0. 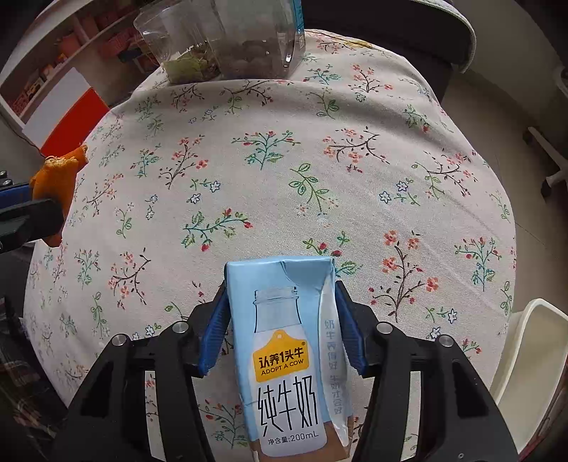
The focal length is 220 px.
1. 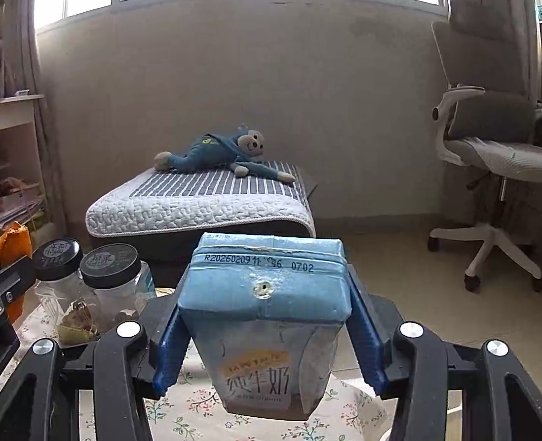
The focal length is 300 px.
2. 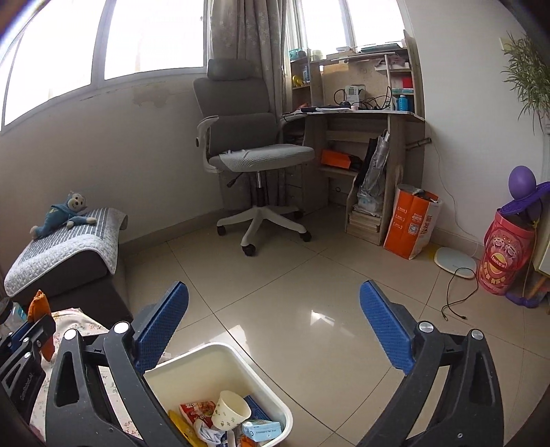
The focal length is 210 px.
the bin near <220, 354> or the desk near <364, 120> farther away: the desk
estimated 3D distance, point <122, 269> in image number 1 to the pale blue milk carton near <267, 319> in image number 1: 34 centimeters
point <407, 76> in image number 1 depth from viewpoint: 110 centimeters
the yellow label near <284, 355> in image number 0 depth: 8 centimeters
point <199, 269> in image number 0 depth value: 14 centimeters
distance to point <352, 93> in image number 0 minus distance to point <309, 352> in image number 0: 8 centimeters
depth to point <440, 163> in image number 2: 84 centimeters
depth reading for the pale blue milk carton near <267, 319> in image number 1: 8 centimeters
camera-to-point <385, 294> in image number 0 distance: 12 centimeters
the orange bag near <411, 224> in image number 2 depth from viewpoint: 85 centimeters
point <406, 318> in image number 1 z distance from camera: 83 centimeters
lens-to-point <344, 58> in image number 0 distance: 20 centimeters
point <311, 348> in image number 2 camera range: 57 centimeters
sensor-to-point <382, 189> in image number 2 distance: 94 centimeters
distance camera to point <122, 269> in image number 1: 37 centimeters
